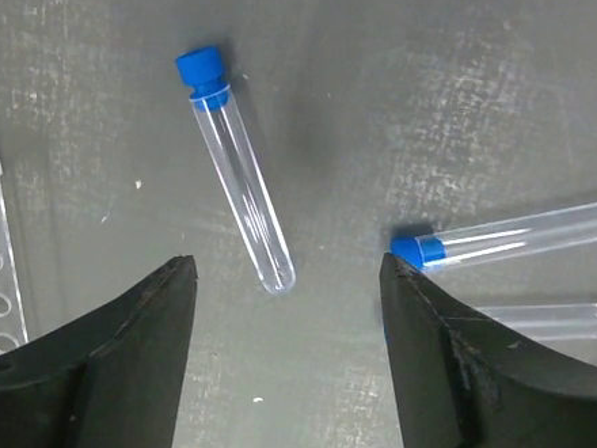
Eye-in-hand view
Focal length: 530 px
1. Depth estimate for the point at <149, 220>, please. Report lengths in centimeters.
18.4 centimeters.
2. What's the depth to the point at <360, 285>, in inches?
7.9 inches.
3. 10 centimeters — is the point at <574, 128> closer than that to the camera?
No.
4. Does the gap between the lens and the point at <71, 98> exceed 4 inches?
Yes.
